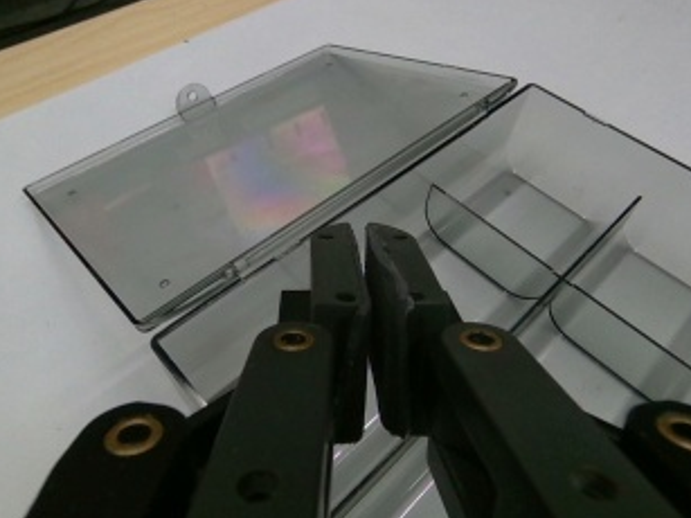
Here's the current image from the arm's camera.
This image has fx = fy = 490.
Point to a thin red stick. Not found.
